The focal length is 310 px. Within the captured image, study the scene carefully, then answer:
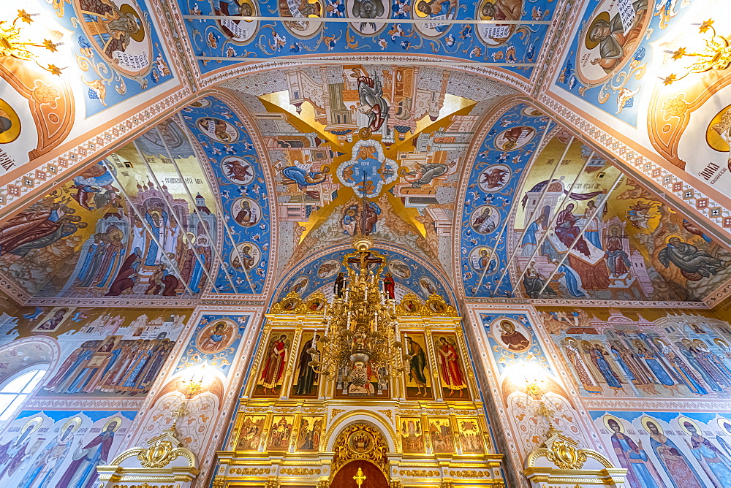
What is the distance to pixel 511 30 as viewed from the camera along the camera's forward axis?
577 centimetres

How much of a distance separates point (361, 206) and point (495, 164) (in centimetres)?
431

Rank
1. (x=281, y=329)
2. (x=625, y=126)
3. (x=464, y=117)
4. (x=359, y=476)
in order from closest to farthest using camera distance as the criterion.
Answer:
(x=625, y=126) → (x=359, y=476) → (x=464, y=117) → (x=281, y=329)

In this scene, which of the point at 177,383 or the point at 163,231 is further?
the point at 163,231

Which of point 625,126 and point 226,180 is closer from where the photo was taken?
point 625,126

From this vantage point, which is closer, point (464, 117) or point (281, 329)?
point (464, 117)

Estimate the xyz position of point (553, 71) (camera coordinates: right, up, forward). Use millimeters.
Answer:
(3459, 3176, 5676)

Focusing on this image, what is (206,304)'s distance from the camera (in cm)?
970

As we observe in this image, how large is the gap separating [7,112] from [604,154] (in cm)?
747

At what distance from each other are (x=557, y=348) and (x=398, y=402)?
192 inches

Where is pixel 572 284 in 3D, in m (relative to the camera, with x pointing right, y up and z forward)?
(7.01, -1.37, 10.41)

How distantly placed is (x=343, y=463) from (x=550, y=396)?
5.37 meters

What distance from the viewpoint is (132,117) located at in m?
4.61

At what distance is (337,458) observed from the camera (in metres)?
7.36

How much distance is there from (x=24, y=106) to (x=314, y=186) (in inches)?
262

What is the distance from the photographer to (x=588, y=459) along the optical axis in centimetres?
654

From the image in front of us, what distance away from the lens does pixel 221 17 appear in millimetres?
5309

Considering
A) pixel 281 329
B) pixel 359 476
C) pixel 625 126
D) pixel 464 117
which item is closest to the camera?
pixel 625 126

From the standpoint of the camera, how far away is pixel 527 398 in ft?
25.0

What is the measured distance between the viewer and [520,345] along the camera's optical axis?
28.7 ft

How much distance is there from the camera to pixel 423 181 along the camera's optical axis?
9.62 meters

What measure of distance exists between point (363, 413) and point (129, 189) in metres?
9.68

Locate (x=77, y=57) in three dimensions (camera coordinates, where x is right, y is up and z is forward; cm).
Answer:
(-377, 244, 403)
